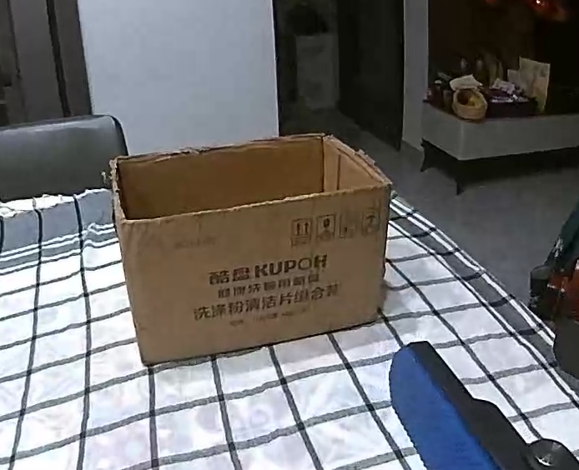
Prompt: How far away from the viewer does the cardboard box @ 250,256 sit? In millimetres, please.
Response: 415

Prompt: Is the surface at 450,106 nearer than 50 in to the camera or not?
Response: nope

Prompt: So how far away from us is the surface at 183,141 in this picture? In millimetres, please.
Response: 1583

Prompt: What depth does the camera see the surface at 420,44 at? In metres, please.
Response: 2.61

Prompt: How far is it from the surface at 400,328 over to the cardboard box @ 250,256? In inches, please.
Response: 7

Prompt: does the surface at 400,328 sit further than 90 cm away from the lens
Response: nope

